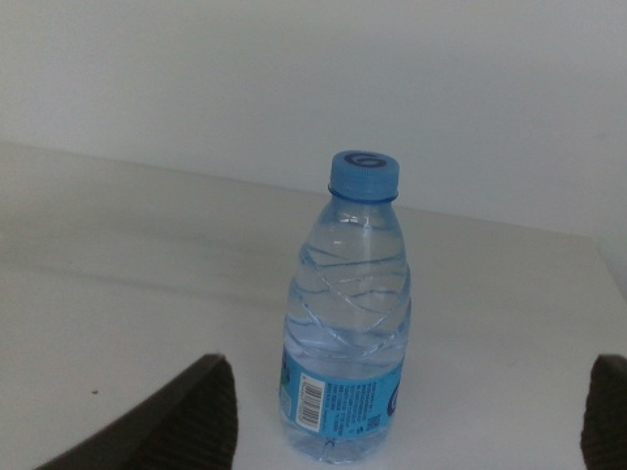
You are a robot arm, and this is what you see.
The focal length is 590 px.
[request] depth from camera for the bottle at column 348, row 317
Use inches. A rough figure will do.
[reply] Maybe 11 inches.
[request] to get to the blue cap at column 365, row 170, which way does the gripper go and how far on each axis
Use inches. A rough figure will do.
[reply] 1 inch left, 0 inches up and 6 inches forward, gripper frame.
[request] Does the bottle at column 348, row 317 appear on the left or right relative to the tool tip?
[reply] Left, judging by the image.
